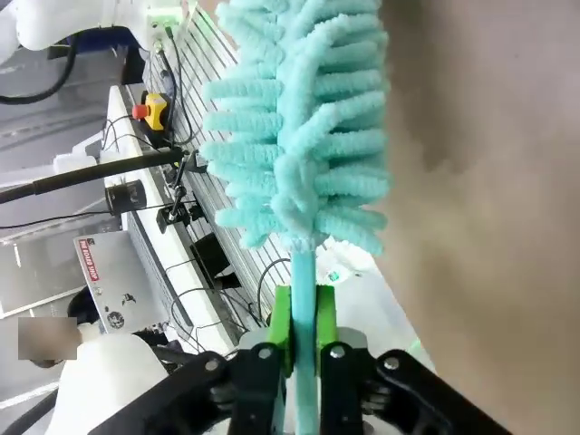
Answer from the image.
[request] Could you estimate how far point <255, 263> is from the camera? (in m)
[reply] 0.673 m
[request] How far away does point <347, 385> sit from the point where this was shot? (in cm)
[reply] 8.4 cm
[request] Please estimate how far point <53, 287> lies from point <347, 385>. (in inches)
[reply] 135.2 in
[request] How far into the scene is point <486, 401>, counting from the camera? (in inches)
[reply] 7.8 in
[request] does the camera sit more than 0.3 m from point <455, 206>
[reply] no
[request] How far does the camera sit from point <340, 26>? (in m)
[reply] 0.093 m
